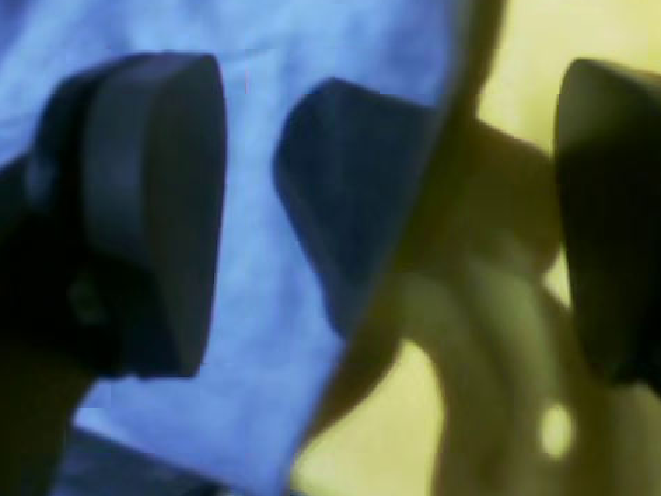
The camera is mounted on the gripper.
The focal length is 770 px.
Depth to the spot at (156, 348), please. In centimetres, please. 9.6
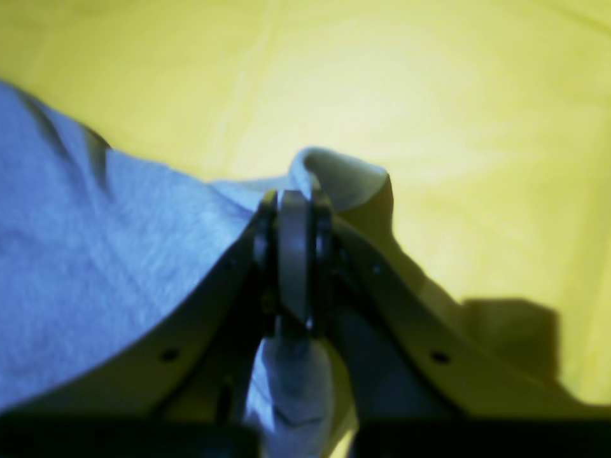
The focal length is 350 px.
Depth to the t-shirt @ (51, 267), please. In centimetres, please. 26.8
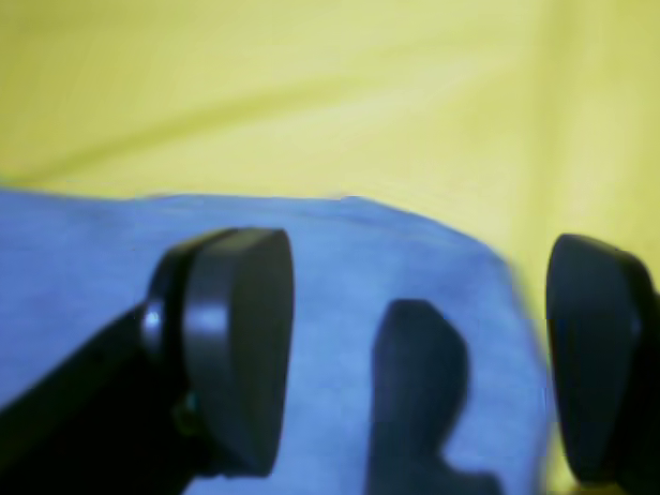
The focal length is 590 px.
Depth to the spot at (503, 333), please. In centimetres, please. 19.2
